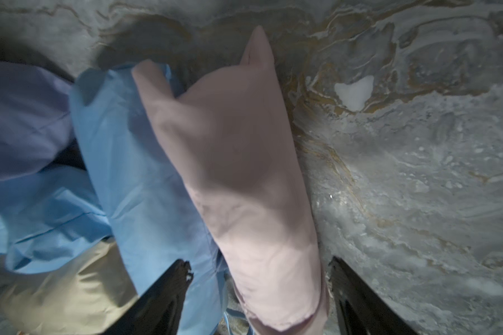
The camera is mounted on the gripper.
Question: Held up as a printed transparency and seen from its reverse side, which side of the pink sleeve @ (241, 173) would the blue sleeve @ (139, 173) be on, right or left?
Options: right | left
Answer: right

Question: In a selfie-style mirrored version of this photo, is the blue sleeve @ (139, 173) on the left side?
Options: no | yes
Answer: no

